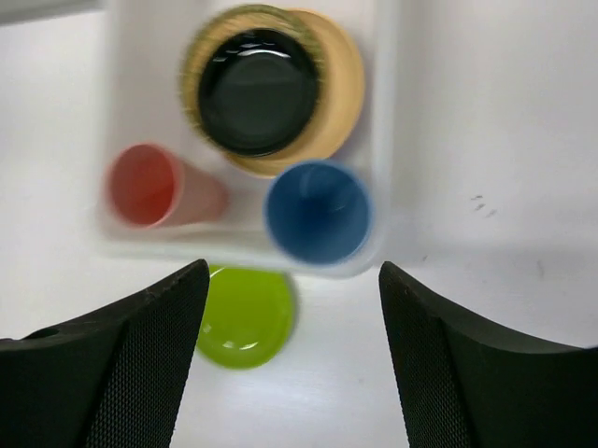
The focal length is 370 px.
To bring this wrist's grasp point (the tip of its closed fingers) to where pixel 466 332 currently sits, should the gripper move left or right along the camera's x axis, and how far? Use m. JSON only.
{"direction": "right", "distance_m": 0.039}

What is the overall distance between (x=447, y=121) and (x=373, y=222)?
0.20 metres

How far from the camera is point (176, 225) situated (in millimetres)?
376

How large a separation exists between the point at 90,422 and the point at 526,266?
1.365ft

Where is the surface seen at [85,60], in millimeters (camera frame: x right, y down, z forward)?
(-329, -239, 537)

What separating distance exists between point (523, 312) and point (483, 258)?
0.225 ft

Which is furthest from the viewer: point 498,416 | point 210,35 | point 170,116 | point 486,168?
point 170,116

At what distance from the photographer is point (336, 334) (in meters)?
0.43

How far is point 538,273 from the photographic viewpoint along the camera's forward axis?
381 mm

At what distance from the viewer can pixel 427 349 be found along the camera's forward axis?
0.296 ft

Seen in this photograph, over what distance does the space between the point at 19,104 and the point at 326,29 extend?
1.642ft

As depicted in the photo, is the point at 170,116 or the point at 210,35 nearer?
the point at 210,35

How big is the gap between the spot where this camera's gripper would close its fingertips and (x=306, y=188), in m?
0.17

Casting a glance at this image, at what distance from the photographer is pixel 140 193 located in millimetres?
393

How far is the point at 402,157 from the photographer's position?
42.0cm

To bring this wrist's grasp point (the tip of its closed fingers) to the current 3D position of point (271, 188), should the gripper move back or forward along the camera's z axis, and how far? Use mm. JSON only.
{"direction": "forward", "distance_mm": 139}

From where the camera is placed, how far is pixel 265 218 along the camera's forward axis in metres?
0.29

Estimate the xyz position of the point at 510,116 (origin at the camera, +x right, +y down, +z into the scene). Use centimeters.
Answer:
(21.9, -11.4, 39.2)

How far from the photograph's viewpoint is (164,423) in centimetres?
10.6

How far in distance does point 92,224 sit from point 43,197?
0.825ft

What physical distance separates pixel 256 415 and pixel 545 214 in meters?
0.41

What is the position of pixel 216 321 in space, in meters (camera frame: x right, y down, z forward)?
(-0.116, 0.127, 0.465)

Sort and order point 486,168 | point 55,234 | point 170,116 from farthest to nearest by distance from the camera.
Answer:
point 55,234
point 170,116
point 486,168

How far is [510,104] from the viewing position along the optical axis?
15.45 inches

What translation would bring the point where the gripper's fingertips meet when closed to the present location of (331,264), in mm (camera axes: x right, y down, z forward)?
(25, 15, 144)

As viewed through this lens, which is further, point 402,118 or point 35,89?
point 35,89

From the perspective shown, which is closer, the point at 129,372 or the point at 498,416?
the point at 498,416
